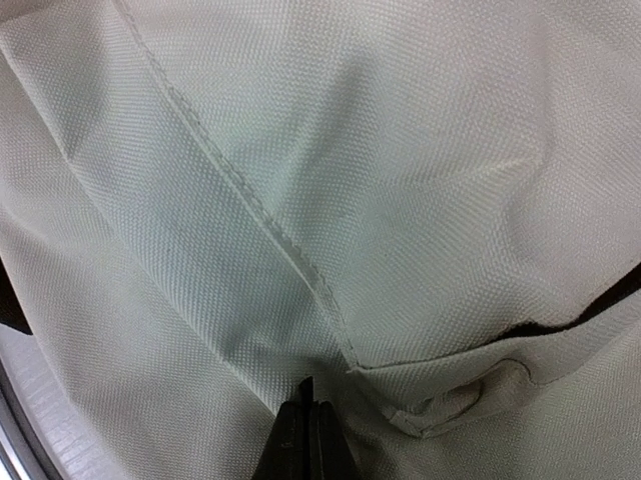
In terms of distance to the camera, which is greater: the spot at pixel [124, 211] or the spot at pixel [56, 388]?

The spot at pixel [56, 388]

Report the point-to-point distance between the spot at pixel [41, 134] and the spot at pixel [503, 223]. A rough figure will do.

0.13 metres

Can you tell how far the spot at pixel [41, 134] is from the camera? A rough figure will do.

0.08 metres

Is the spot at pixel [121, 260] nearer than 0.2 metres to the camera or not? (Y/N)

Y

Which has the larger depth value, the spot at pixel [503, 223] or the spot at pixel [133, 254]?

The spot at pixel [133, 254]

Check whether the distance from the camera to the spot at pixel [72, 305] is below 0.05 metres. (Y/N)

N

